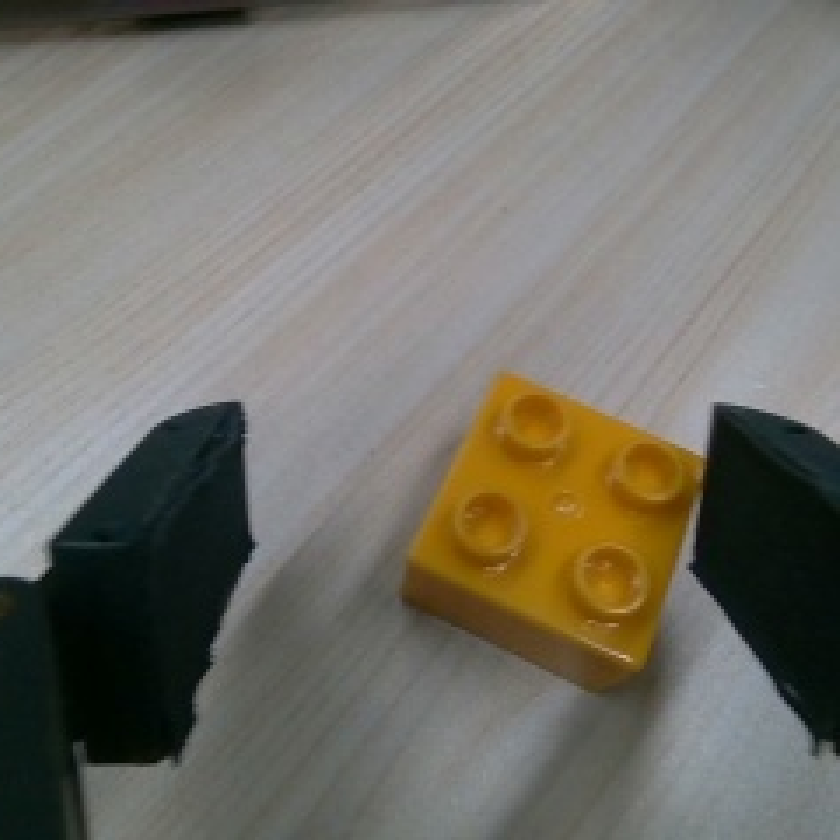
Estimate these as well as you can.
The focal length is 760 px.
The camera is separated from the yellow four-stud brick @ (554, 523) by 102 millimeters.
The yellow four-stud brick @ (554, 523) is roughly 32 millimeters across.
